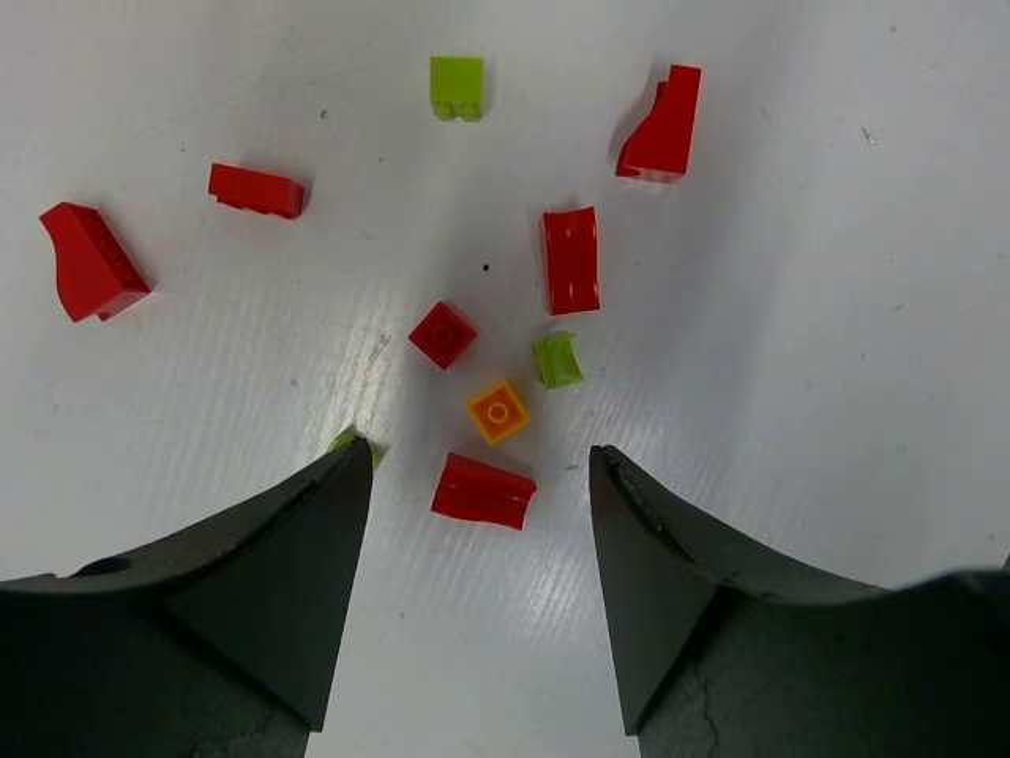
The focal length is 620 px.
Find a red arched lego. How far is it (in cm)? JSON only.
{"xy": [100, 283], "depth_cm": 18.8}
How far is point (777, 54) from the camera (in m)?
0.200
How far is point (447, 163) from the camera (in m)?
0.201
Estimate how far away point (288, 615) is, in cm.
9.4
